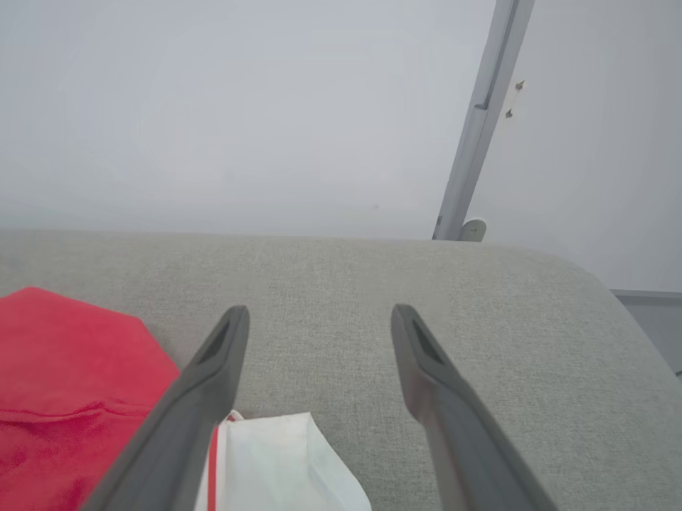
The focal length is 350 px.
Looking at point x=297, y=469 and point x=321, y=37, the one further back is point x=321, y=37.
Comparing point x=38, y=443 with point x=45, y=52, the object at greater depth is point x=45, y=52.
Measured from the camera, point x=87, y=235 is 384 mm away.
